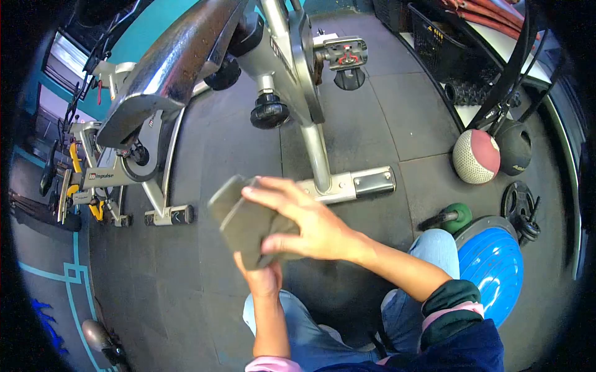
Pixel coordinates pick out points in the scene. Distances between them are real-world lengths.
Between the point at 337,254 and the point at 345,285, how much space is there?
18.94 inches

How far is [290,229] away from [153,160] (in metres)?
1.071

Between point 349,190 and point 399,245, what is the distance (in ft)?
0.963

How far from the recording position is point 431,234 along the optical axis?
1.189 ft

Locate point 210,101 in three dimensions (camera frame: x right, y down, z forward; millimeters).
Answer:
(-656, -611, 1179)

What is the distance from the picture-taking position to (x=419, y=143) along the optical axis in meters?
0.718

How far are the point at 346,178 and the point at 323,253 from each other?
0.467 m

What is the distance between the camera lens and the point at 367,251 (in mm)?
242

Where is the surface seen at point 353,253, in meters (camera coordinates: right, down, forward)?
(0.071, 0.090, 0.238)

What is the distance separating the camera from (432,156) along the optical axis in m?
0.692

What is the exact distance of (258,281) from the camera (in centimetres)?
22.1

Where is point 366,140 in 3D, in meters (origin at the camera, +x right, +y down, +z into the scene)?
(0.282, -0.197, 0.774)

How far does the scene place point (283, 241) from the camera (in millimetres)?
225

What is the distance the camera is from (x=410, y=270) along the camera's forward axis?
0.788ft

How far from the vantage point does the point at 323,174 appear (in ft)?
2.144

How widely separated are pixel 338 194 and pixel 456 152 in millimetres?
505

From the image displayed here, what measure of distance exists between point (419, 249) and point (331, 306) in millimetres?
444

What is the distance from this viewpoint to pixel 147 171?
0.826 metres
